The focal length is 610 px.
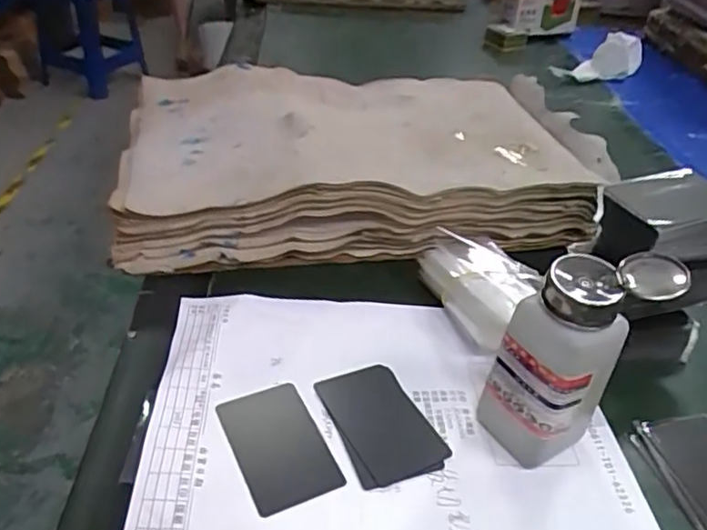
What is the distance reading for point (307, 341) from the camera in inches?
17.80

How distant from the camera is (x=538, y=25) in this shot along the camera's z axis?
4.505 feet

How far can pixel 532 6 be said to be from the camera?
4.040 feet

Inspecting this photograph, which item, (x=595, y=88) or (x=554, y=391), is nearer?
(x=554, y=391)

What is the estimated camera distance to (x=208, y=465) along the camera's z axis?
363 mm

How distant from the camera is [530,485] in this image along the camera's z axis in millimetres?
373

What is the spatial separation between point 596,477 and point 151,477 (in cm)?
26.6

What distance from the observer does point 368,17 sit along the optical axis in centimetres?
141.2

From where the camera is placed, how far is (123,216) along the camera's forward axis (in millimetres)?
470

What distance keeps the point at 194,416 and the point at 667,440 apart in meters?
0.309

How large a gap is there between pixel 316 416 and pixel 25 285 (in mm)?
1557

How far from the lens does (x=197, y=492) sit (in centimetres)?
34.8

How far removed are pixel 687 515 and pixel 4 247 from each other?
1926 millimetres

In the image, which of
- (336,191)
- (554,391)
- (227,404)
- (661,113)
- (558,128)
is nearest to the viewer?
(554,391)

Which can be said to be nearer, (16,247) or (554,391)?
(554,391)

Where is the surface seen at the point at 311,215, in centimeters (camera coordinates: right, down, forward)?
(-3.4, -4.0, 50.4)

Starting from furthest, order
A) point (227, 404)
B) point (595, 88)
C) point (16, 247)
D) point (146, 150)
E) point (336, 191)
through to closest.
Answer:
1. point (16, 247)
2. point (595, 88)
3. point (146, 150)
4. point (336, 191)
5. point (227, 404)

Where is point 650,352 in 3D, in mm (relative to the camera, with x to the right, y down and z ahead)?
(224, 66, 467)

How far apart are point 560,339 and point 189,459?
22.4cm

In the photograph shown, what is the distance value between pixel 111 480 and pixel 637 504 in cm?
31.6

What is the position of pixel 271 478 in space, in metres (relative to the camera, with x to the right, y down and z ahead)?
(-0.048, 0.126, 0.363)

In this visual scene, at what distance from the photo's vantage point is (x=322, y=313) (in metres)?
0.479

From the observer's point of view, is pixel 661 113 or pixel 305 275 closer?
pixel 305 275
